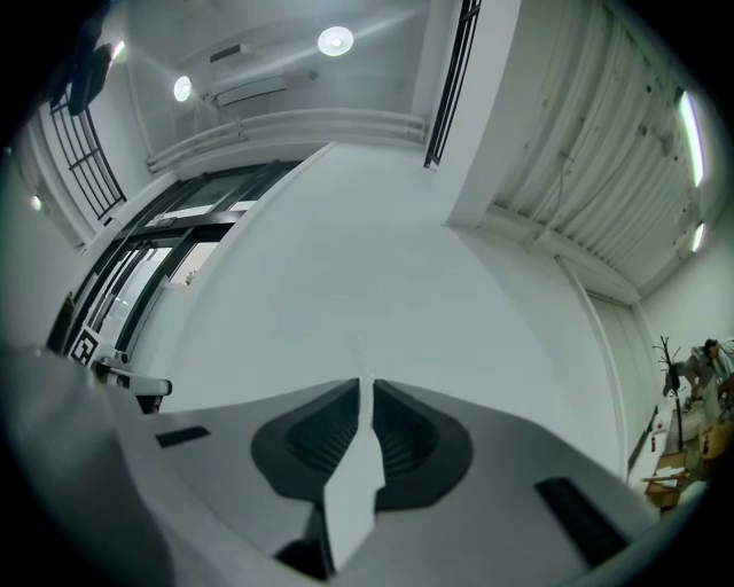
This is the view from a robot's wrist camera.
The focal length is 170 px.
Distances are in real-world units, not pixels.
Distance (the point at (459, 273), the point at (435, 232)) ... 11 inches
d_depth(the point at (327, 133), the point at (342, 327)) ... 60 inches
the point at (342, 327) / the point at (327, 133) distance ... 118 inches
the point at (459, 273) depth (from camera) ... 28 inches
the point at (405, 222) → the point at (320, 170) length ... 39 inches
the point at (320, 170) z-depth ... 50 inches
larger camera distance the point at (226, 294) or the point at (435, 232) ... the point at (435, 232)
